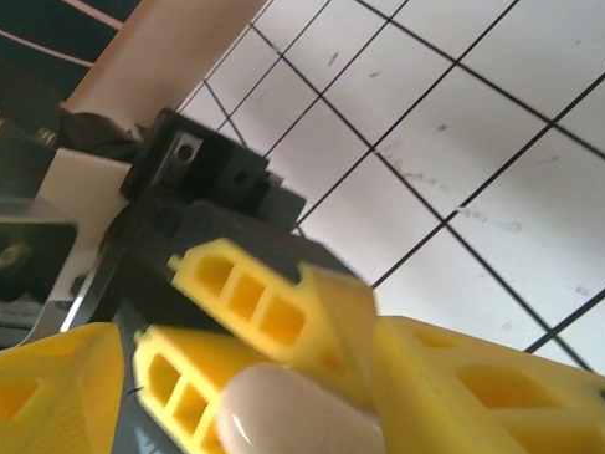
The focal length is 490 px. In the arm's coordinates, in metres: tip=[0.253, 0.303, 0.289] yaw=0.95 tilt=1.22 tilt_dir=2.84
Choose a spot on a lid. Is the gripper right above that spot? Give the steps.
Lid: pixel (296, 421)
Where the gripper would land: (328, 371)
Offset right in the image ≈ 0.005 m, after correcting for the viewing angle (in raw pixels, the point is left of the landing spot)
Offset up in the image ≈ -0.014 m
Image right, in the arm's axes = (cos(yaw), sin(yaw)) = (cos(0.95), sin(0.95)) = (0.582, 0.813)
Image up, in the arm's axes = (-sin(yaw), cos(yaw)) = (-0.813, 0.582)
Move = offset right × image right + offset up × image up = 0.005 × (0.582, 0.813) + (-0.014) × (-0.813, 0.582) = (0.014, -0.004) m
New position = tip + move = (0.253, 0.303) + (0.014, -0.004) = (0.267, 0.299) m
Length of the move = √(0.014² + (-0.004)²) = 0.015 m
Lined up (within 0.02 m)? 0.015 < 0.02, so yes
